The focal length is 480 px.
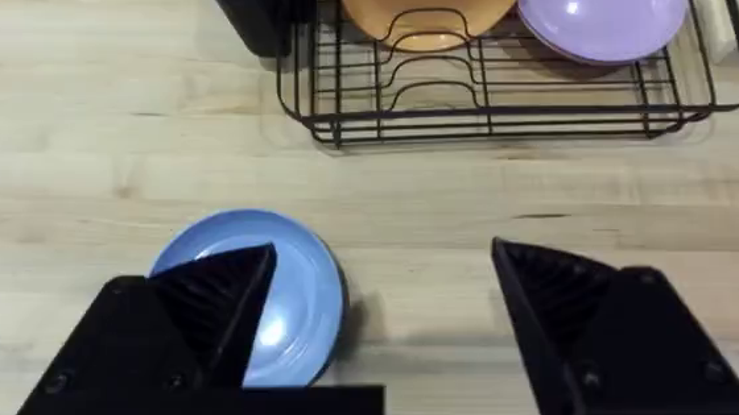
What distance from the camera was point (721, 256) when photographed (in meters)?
0.45

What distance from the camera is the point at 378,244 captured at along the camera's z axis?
1.506 ft

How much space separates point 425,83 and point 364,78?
0.06 metres

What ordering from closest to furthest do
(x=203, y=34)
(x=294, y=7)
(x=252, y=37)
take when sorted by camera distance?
(x=252, y=37)
(x=294, y=7)
(x=203, y=34)

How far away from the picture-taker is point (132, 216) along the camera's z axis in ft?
1.54

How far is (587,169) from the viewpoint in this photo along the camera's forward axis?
47.8 cm

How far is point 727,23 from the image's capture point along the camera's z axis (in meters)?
0.51

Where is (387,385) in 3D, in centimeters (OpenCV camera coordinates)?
(1.6, 15.7, 42.4)

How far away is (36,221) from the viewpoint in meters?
0.47

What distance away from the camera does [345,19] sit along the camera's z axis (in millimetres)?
526

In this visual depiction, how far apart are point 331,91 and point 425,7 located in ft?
0.41

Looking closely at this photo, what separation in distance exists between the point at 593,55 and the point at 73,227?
52.6 cm

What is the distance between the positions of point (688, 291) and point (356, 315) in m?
0.31

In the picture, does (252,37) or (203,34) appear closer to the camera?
(252,37)

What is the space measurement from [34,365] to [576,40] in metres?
0.60

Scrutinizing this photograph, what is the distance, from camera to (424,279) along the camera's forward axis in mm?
449

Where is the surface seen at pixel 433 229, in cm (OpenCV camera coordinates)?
(6.1, 2.2, 46.2)

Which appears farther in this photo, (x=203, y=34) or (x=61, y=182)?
(x=203, y=34)

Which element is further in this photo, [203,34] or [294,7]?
[203,34]

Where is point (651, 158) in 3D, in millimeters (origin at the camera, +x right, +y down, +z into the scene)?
(283, -49, 480)

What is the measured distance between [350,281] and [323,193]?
9.1 cm

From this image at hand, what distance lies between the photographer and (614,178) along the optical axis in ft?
1.56

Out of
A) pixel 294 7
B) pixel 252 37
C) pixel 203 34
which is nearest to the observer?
pixel 252 37
